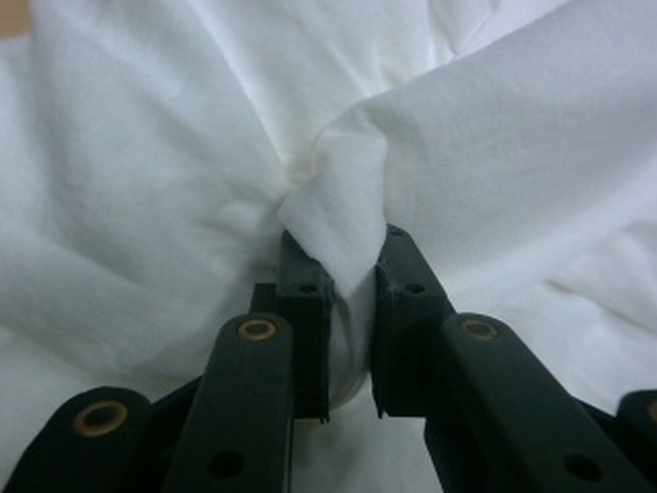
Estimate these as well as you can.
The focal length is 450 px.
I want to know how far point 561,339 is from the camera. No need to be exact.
13 centimeters.
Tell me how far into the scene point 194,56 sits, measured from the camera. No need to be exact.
12 centimeters.
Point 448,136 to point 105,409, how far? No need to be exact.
10 centimeters.
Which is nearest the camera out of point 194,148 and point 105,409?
Point 105,409.
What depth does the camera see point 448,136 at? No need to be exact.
12 centimeters.
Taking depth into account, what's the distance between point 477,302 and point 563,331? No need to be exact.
3 centimeters.
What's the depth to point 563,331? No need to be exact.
13 centimeters.
